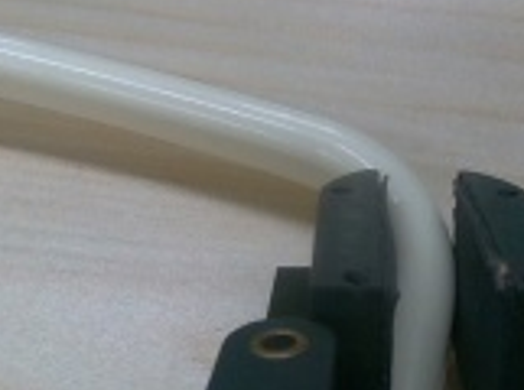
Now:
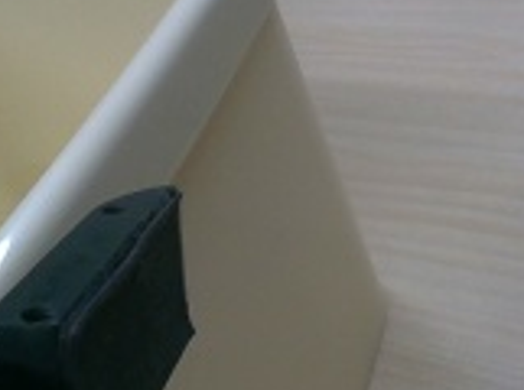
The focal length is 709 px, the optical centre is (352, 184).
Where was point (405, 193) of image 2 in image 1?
out of view
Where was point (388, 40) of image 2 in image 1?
out of view
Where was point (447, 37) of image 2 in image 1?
out of view
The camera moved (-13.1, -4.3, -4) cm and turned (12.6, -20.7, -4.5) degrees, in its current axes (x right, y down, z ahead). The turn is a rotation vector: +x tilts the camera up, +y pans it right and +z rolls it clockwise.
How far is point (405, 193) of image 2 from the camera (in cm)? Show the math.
In image 1: out of view, so can't triangulate
Estimated depth ≈ 28.6 cm
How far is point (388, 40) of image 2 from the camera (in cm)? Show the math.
In image 1: out of view, so can't triangulate
Estimated depth ≈ 35.9 cm
